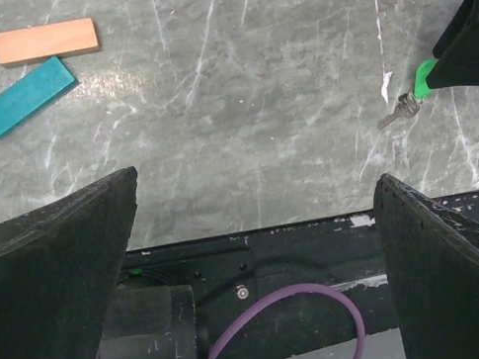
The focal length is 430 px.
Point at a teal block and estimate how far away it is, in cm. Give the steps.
Position in the image: (46, 82)
Endpoints: (15, 83), (35, 112)
Span in the image = sqrt((35 - 15)**2 + (112 - 83)**2) = 35 px
Real span ~ 2.7 cm
Depth = focal length * real span / span in the image = 430 * 2.7 / 35 = 33.2 cm
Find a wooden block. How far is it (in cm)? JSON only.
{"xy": [67, 38], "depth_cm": 33.9}
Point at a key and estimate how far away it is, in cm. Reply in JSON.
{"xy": [407, 107], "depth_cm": 43.9}
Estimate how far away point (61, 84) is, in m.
0.340
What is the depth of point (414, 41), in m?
0.443
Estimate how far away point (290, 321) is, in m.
0.395
